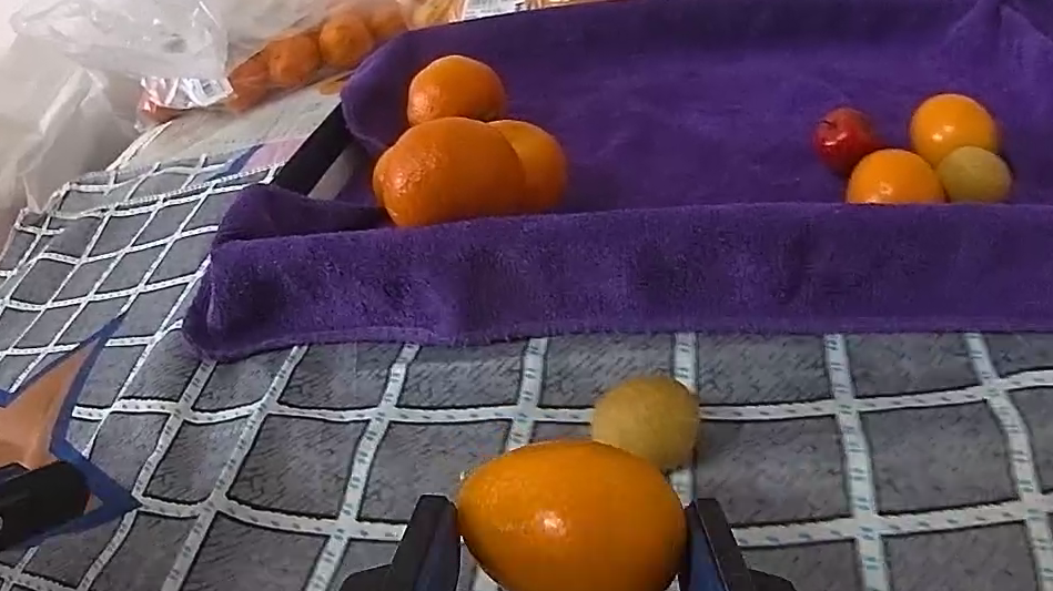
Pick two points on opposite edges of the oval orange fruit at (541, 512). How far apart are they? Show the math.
Real span ≈ 3.8 cm
Endpoints: (466, 479), (675, 571)
Apparent span = sqrt((675 - 466)^2 + (571 - 479)^2) = 228 px
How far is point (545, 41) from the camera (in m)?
0.330
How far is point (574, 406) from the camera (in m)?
0.183
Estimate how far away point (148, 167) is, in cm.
37.7
